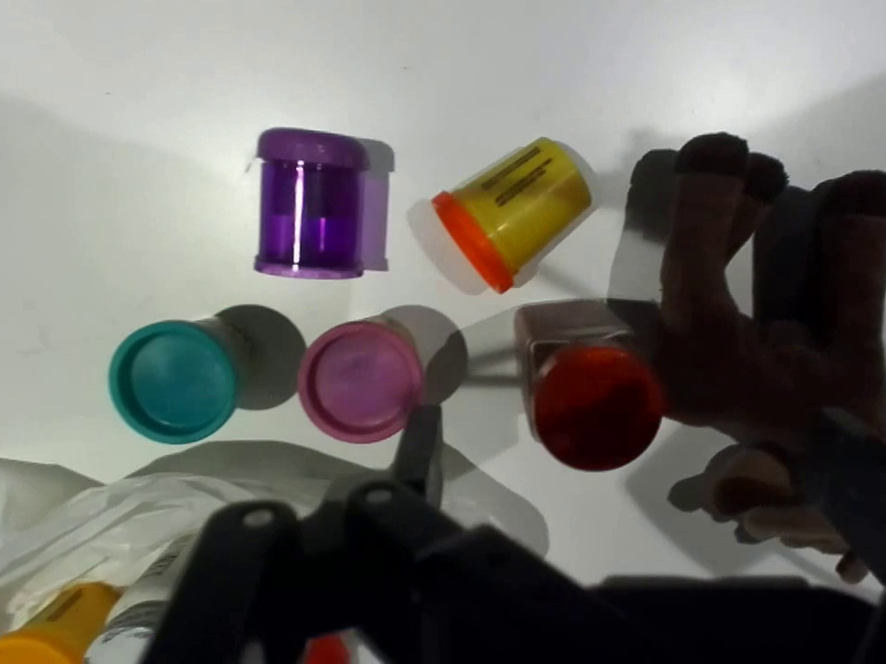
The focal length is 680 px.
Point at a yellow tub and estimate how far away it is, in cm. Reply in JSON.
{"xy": [532, 202], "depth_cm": 27.6}
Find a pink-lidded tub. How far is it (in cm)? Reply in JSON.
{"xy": [363, 381], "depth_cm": 27.9}
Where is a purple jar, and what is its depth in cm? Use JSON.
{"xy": [311, 207], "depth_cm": 27.4}
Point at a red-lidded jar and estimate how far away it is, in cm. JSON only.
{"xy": [597, 406], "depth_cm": 22.5}
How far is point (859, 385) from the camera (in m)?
0.284
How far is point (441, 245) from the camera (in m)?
0.320
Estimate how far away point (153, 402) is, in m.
0.278
